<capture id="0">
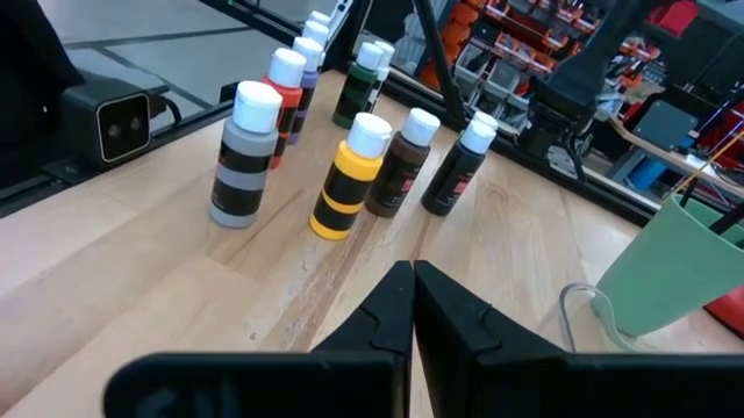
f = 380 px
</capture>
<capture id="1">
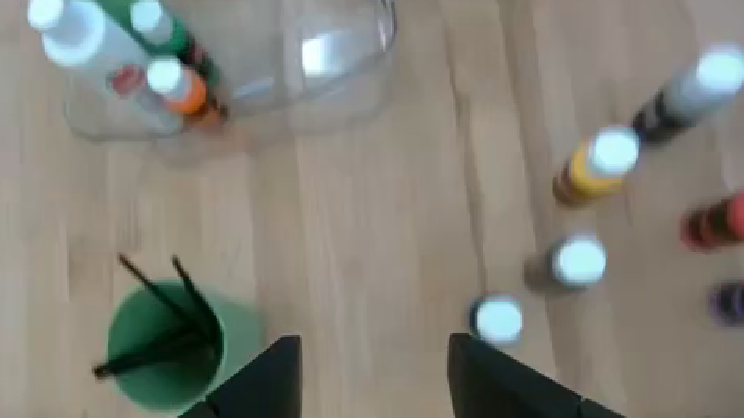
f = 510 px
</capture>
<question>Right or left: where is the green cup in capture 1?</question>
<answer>left</answer>
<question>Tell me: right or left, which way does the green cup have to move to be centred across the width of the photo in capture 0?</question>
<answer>left</answer>
